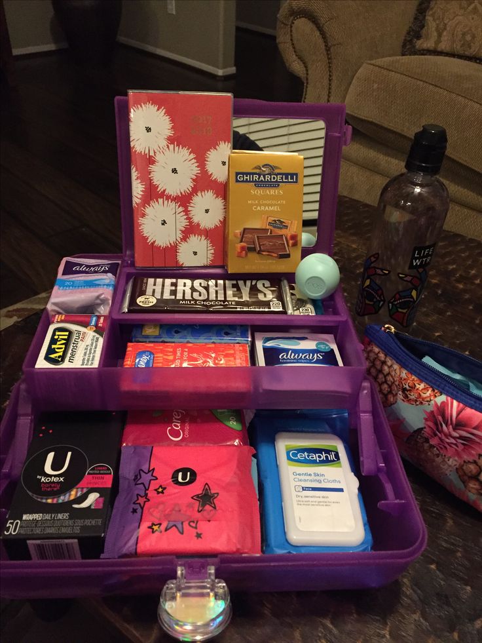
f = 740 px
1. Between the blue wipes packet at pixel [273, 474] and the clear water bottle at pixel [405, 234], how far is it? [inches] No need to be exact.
It comes to 14 in.
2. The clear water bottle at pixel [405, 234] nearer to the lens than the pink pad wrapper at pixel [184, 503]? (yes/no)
No.
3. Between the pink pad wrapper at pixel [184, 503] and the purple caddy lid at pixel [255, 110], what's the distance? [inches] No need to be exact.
I'd say 17 in.
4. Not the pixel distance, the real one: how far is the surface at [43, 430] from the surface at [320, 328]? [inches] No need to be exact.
Looks like 13 in.
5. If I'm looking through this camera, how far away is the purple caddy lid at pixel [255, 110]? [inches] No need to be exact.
I'd estimate 33 in.
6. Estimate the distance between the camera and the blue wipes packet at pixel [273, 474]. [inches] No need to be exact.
Looks like 29 in.
